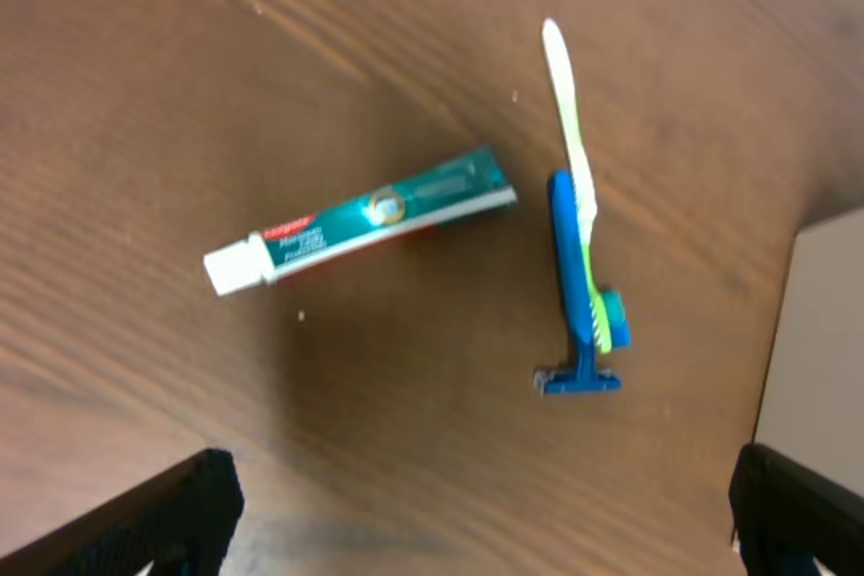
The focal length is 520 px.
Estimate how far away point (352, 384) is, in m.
0.226
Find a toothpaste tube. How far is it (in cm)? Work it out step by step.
Location: (463, 189)
Endpoints: (207, 271), (502, 174)
Span in the image = sqrt((502 - 207)^2 + (271 - 174)^2) = 311 px
Actual span: about 14.1 cm
Depth = focal length * actual span / span in the image = 520 * 14.1 / 311 = 23.6 cm
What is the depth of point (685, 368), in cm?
27.7
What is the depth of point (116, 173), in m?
0.217
